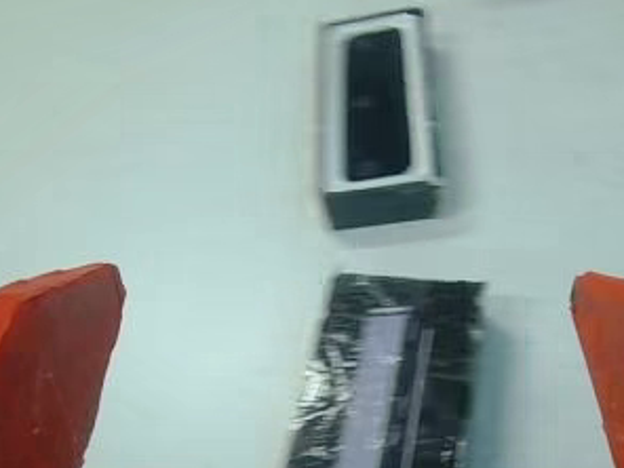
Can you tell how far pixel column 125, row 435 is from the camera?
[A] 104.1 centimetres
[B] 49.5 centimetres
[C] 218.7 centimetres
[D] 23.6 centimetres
[D]

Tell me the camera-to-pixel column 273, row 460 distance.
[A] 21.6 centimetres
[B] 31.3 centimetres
[A]

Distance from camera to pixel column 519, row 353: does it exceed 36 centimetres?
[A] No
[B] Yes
[A]

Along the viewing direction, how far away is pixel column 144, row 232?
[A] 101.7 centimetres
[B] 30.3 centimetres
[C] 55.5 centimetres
[B]

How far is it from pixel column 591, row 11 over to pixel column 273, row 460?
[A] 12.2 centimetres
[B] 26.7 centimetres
[B]

